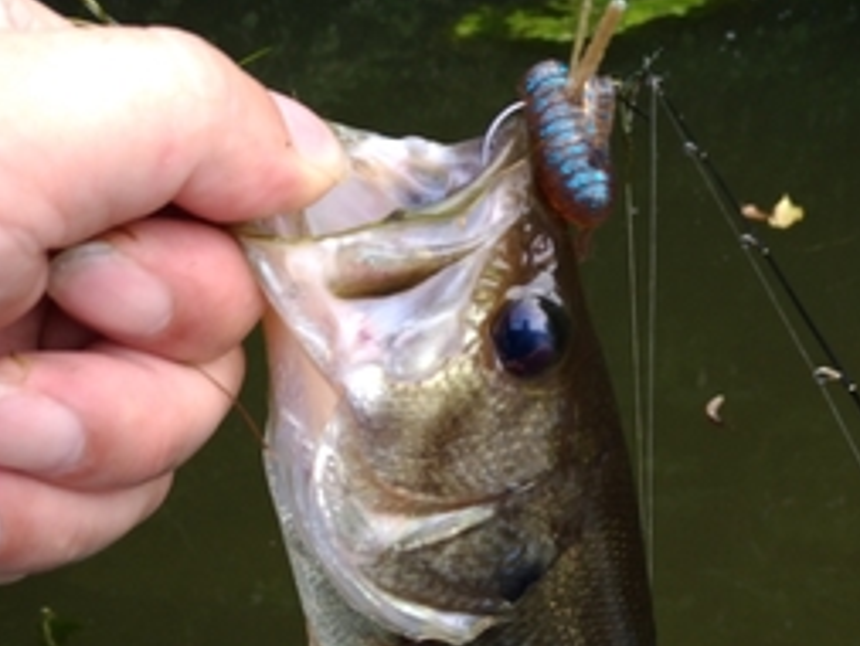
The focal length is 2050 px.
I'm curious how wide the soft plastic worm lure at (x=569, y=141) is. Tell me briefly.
I'd estimate 1.6 centimetres.
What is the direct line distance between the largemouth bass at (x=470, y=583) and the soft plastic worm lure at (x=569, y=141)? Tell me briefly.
About 9.7 centimetres.
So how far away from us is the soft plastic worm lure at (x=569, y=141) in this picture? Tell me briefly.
Maybe 41.8 centimetres.
